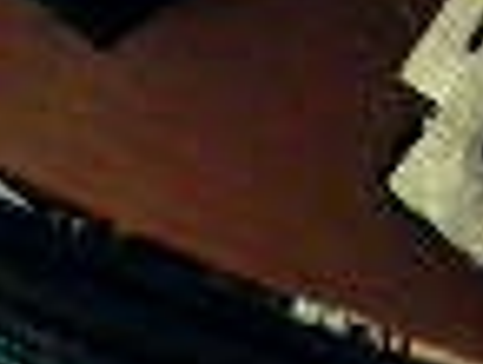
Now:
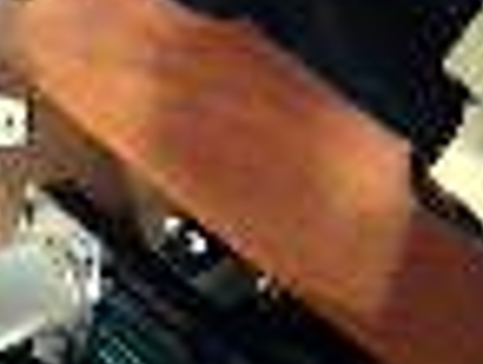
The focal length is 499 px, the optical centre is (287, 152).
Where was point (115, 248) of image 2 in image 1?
out of view
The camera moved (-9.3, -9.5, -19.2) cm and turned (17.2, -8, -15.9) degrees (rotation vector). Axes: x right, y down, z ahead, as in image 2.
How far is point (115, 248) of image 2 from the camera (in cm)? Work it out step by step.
Match in image 1: out of view, so can't triangulate
Depth ≈ 47.5 cm
